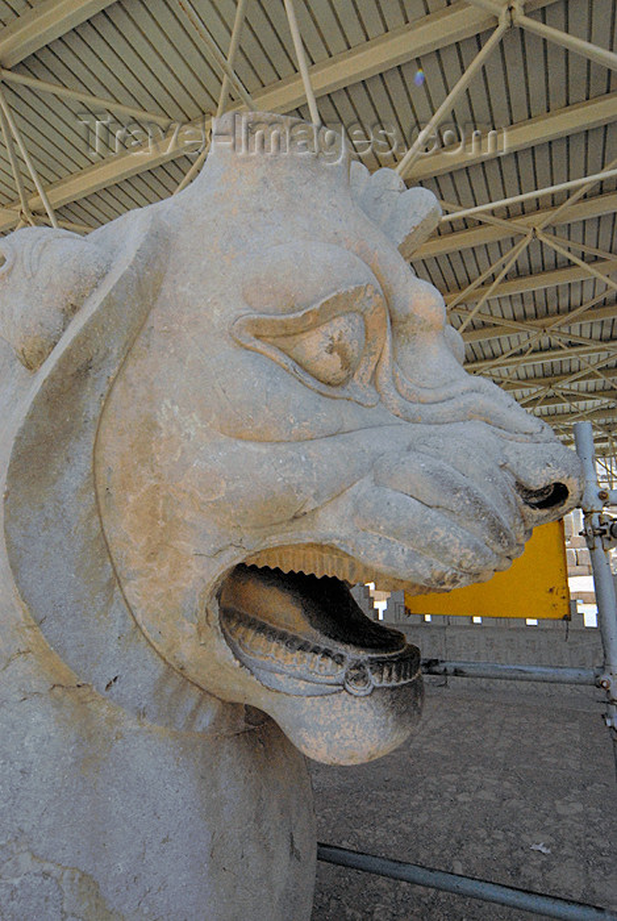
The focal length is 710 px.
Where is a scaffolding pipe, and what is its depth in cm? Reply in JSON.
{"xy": [513, 671], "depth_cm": 305.8}
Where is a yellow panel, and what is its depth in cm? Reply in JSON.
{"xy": [512, 586], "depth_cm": 392.9}
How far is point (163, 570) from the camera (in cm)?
157.1
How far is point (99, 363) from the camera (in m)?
1.55
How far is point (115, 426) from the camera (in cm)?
156.2
